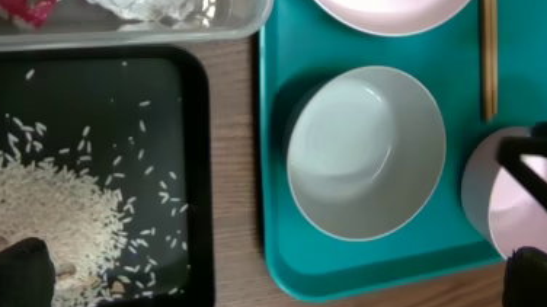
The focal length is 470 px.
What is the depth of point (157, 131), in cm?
31.5
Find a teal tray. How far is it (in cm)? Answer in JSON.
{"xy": [326, 268], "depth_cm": 37.6}
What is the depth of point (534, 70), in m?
0.420
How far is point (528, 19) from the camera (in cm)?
41.0
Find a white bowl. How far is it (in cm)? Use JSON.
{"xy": [368, 141], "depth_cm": 36.9}
